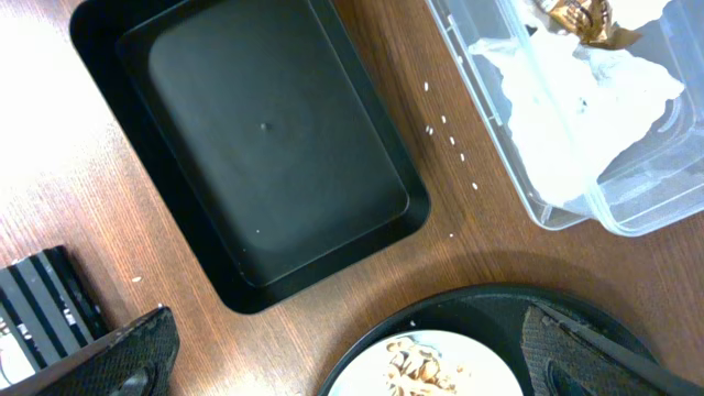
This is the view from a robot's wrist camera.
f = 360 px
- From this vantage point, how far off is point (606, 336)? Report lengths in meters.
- 0.330 m
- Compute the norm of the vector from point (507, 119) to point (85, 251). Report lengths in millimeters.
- 395 mm
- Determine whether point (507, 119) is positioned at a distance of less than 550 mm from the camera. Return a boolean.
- true
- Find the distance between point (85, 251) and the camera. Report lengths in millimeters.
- 318 mm
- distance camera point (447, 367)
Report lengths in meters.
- 0.328 m
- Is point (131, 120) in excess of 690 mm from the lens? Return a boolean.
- false
